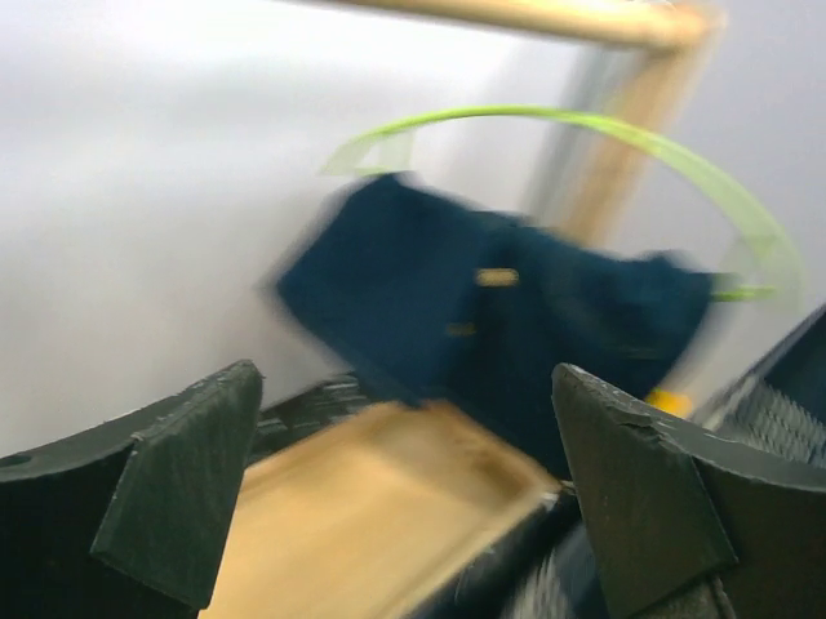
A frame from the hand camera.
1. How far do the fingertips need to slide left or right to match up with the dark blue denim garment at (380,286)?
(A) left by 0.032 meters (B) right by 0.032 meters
A
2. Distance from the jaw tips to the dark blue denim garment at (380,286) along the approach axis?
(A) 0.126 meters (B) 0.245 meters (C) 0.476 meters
B
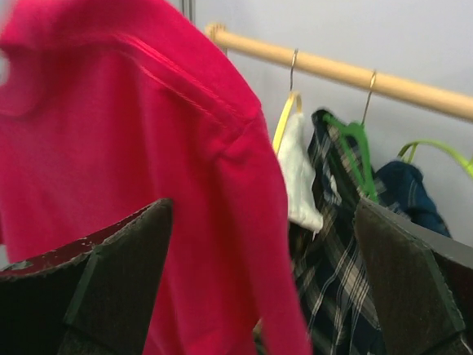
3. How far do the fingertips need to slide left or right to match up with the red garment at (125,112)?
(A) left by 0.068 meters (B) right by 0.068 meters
A
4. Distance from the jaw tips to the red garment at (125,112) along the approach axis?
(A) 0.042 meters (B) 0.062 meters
A
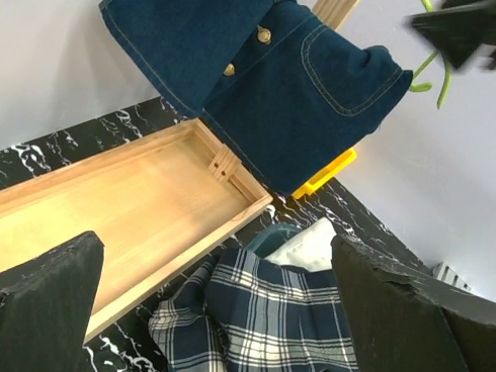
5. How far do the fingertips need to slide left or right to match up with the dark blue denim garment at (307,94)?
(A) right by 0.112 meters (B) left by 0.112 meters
A
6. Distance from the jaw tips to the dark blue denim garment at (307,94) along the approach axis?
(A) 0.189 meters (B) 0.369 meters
B
